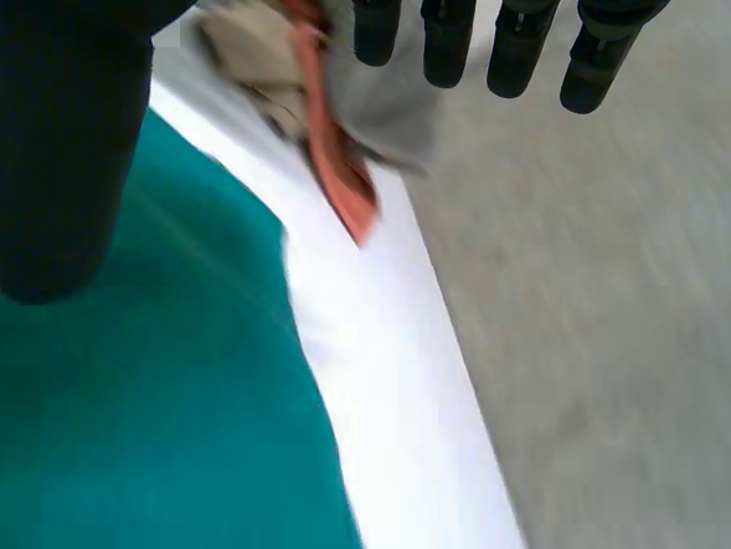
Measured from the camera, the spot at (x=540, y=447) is 60.1 cm away.
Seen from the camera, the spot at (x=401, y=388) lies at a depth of 42.8 cm.
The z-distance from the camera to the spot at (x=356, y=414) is 33.7 cm.
